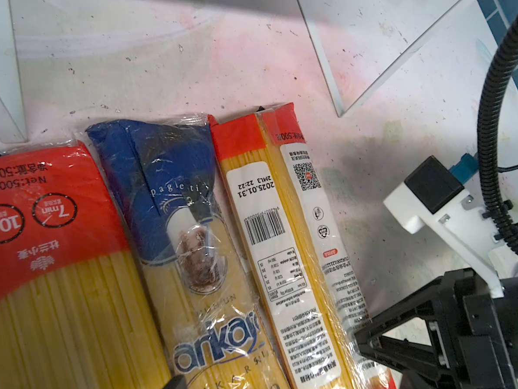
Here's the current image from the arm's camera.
From the hand's current position, the yellow pasta package at (159, 160) is to the left.
From where the picture was taken, the yellow pasta package at (159, 160) is about 19.7cm away.
